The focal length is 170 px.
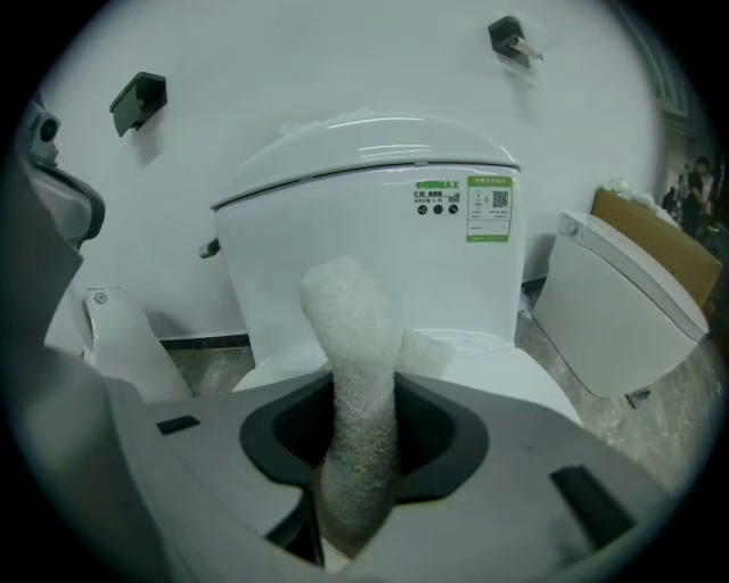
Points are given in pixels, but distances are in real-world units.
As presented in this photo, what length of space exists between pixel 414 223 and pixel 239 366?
34.93 inches

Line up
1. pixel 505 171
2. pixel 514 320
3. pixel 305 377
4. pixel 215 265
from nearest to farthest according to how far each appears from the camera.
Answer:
pixel 305 377 < pixel 505 171 < pixel 514 320 < pixel 215 265

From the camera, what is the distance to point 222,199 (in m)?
0.15

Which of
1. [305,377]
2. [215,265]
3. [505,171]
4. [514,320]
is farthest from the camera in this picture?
[215,265]

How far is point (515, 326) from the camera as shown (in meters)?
0.20

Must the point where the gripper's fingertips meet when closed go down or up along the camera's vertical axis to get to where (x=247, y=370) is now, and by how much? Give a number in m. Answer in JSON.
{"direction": "down", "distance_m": 0.319}

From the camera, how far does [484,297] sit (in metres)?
0.20

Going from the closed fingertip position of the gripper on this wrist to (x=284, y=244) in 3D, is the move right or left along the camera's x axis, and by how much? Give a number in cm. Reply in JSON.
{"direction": "left", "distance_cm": 8.3}

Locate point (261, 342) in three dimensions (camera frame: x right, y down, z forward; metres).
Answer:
(-0.155, 0.085, 0.226)

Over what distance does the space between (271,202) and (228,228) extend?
6.3cm

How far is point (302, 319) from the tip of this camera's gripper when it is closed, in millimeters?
140

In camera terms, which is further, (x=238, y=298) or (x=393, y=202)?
(x=238, y=298)

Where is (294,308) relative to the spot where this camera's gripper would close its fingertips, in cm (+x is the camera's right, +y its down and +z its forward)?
(-8.6, -2.4, 10.7)

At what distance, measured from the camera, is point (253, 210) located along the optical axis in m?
0.16

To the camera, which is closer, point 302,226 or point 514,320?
point 302,226

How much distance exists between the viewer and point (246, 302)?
20.2 cm

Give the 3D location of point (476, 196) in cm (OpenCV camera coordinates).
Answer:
(11.6, -9.3, 14.8)

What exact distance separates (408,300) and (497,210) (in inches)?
5.83

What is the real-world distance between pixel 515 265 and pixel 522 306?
819 millimetres

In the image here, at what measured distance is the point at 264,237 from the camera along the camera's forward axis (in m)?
0.17

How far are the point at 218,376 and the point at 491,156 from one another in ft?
3.56

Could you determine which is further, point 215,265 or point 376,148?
point 215,265

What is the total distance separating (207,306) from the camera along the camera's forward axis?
574 mm

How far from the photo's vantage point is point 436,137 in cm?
12.8

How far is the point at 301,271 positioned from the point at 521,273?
0.27m

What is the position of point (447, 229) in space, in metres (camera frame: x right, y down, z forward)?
(0.089, -0.061, 0.172)

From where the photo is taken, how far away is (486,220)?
0.515ft
